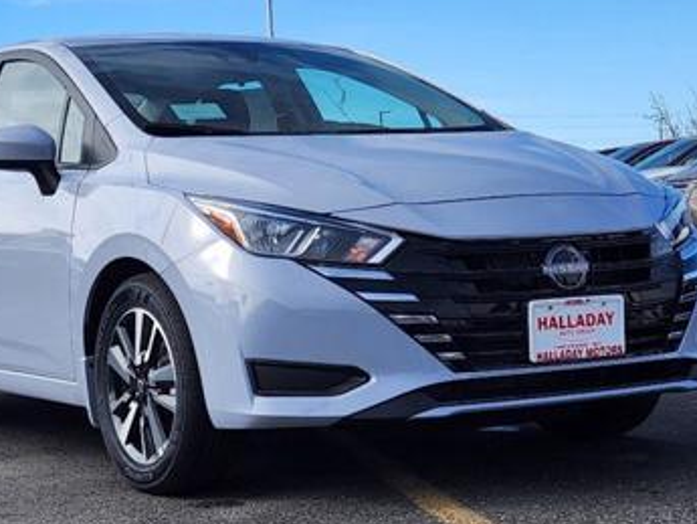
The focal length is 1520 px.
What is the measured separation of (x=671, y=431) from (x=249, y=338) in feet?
6.79

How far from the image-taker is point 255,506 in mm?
4486

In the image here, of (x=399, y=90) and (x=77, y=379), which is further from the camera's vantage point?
(x=399, y=90)

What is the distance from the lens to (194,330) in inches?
175

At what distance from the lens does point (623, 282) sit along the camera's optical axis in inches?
181

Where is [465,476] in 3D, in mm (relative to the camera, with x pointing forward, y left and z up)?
(4861, -372, -682)

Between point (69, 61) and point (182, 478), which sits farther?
point (69, 61)

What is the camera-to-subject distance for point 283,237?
4.32 metres

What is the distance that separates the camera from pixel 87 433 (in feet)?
19.9

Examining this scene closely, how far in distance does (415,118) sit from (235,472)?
60.3 inches

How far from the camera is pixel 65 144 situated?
5.31m

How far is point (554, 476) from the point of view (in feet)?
15.9

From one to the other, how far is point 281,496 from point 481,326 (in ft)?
2.72

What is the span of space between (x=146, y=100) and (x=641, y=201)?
1.69 m

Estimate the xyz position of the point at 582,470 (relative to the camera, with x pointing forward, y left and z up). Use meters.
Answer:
(4.94, -0.75, -0.67)

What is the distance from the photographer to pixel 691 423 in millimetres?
5858

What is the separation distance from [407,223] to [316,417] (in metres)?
0.61

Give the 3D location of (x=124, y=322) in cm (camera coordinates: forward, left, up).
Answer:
(478, 71, -19)

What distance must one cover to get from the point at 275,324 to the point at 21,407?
303 cm

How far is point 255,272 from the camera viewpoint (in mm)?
4290
